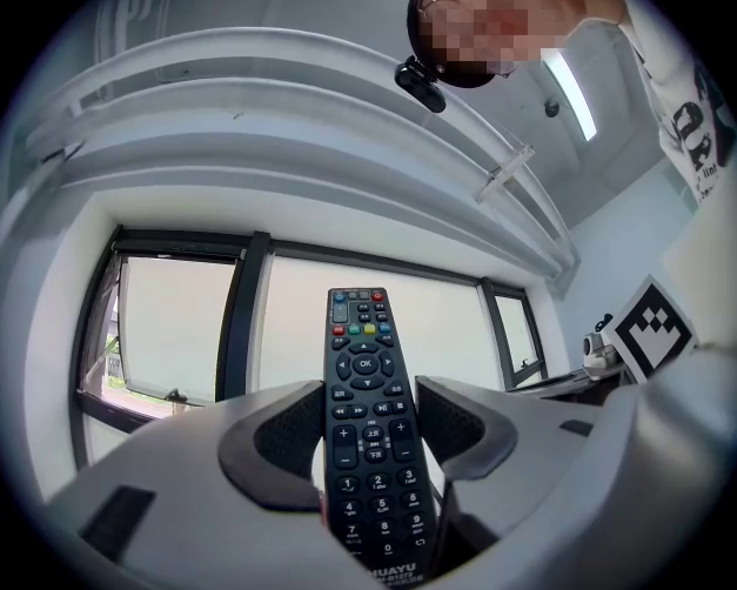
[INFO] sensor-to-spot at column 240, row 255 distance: 26.8 inches
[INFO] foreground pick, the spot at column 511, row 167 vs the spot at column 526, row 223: the spot at column 511, row 167
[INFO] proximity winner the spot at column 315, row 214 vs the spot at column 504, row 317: the spot at column 315, row 214
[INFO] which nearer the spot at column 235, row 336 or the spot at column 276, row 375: the spot at column 235, row 336
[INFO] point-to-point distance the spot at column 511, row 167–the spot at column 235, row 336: 57.1 inches
